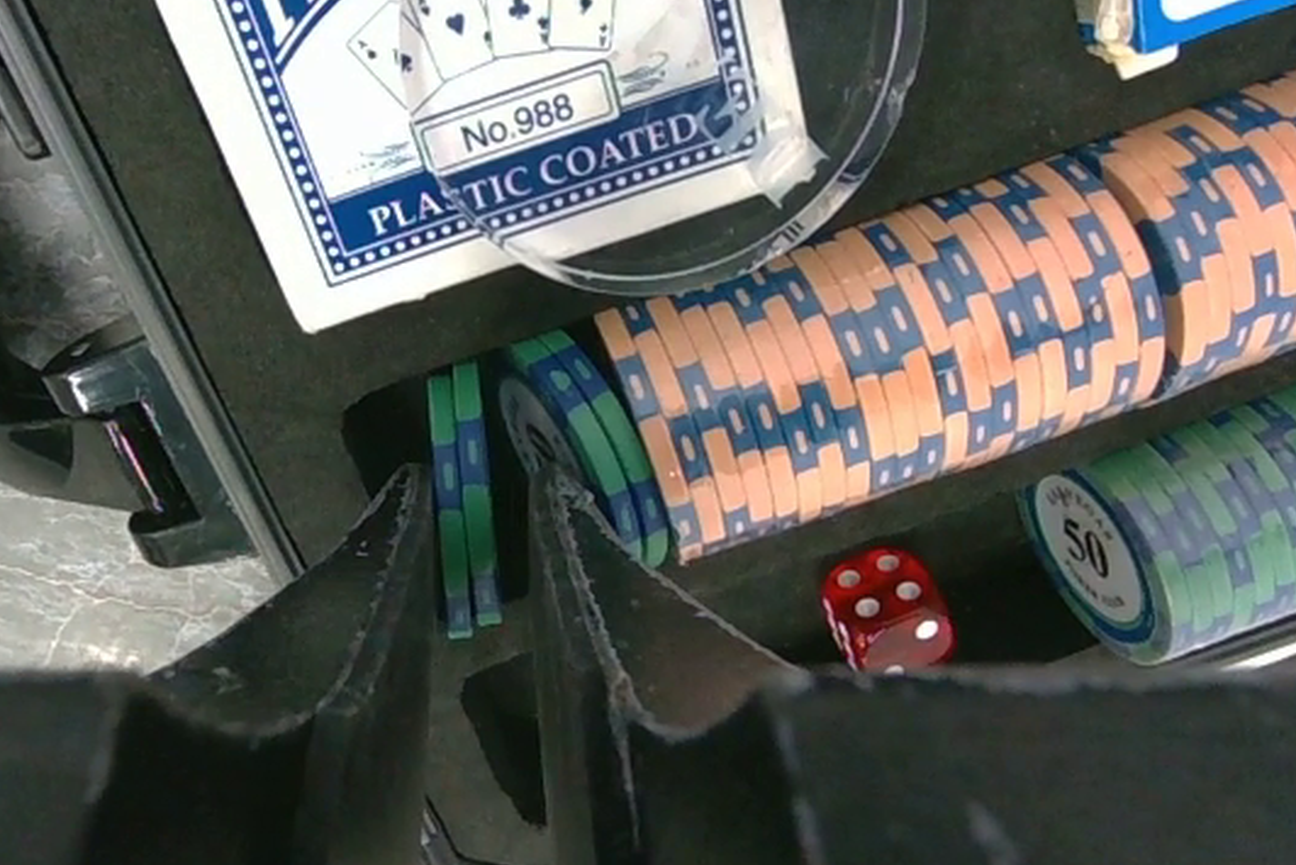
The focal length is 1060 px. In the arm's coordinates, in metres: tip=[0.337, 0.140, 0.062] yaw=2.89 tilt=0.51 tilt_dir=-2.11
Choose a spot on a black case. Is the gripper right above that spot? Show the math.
Black case: at (288, 408)
Where the gripper would land: (483, 482)
Offset right in the image ≈ -0.026 m
Offset up in the image ≈ 0.014 m
Image right, in the arm's axes = (cos(yaw), sin(yaw)) = (cos(2.89), sin(2.89)) = (-0.969, 0.249)
Image up, in the arm's axes = (-sin(yaw), cos(yaw)) = (-0.249, -0.969)
Move = offset right × image right + offset up × image up = -0.026 × (-0.969, 0.249) + 0.014 × (-0.249, -0.969) = (0.022, -0.020) m
Target = tip + move = (0.337, 0.140) + (0.022, -0.020) = (0.359, 0.120) m
Distance to move = √(0.022² + (-0.020)²) = 0.030 m
Lined up (within 0.02 m)? 0.030 ≥ 0.02, so no
